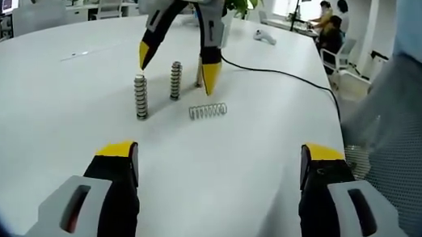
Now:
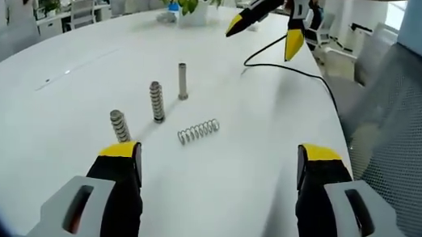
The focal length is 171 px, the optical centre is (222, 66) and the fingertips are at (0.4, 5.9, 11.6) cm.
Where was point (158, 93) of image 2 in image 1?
[179, 72]
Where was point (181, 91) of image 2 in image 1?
[197, 79]
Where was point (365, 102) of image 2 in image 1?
[366, 110]
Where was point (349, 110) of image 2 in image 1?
[351, 119]
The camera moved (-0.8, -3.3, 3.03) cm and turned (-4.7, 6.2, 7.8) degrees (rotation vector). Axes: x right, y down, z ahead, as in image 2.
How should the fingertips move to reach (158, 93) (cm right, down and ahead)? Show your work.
Match in image 1: (179, 72)
Lens distortion: small
With the camera's turn undone = (179, 72) rotated by (4.7, -6.2, -7.8) degrees = (159, 65)
Parallax in y = 65 − 93 = -28 px
Pixels from centre = 65 − 66 = -1 px
Depth = (focal length × move down − pixels from centre × move ahead) / parallax = (171 × (-3.3) − (-1) × 3.03) / (-28) = (-564.3 − (-3.03)) / (-28) = -561.27 / (-28) = 20.0 cm
Right of the camera ≈ -7.9 cm
Down from the camera ≈ 3.3 cm
Offset = (right, down, depth) − fingertips = (-7.9, 3.3, 20.0) − (0.4, 5.9, 11.6) = (-8.3, -2.6, 8.4) cm
Between the fingers? no
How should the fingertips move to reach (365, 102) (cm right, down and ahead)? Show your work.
Match in image 1: (366, 110)
Lens distortion: too large to triangulate
Depth by eye ≈ 19.8 cm
Right of the camera ≈ 22.9 cm
Down from the camera ≈ 5.7 cm
Offset = (right, down, depth) − fingertips = (22.9, 5.7, 19.8) − (0.4, 5.9, 11.6) = (22.5, -0.2, 8.2) cm
Between the fingers? no
